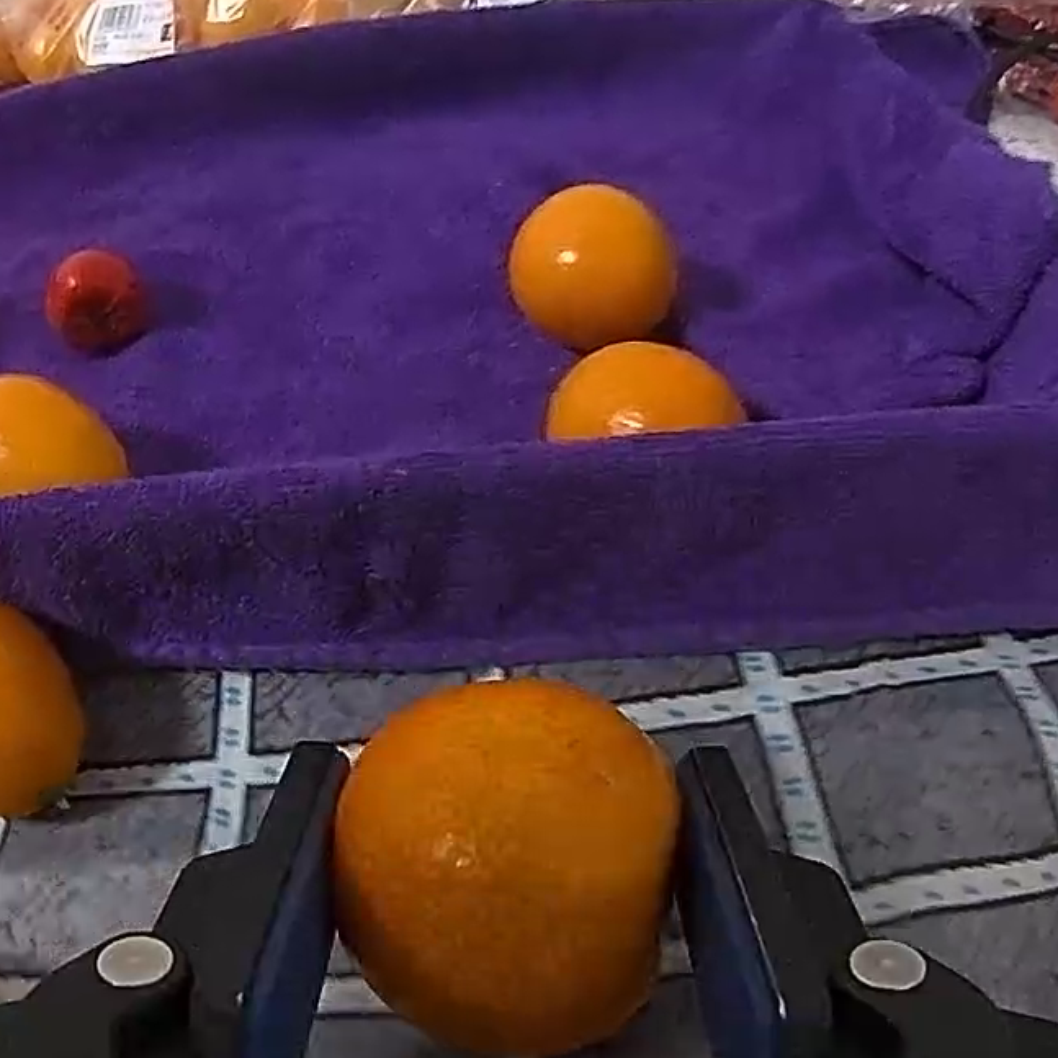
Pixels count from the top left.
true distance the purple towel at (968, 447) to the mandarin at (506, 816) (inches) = 3.5
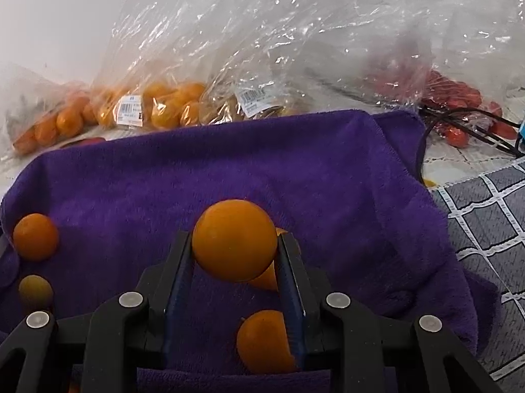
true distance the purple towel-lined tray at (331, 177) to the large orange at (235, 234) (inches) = 5.7
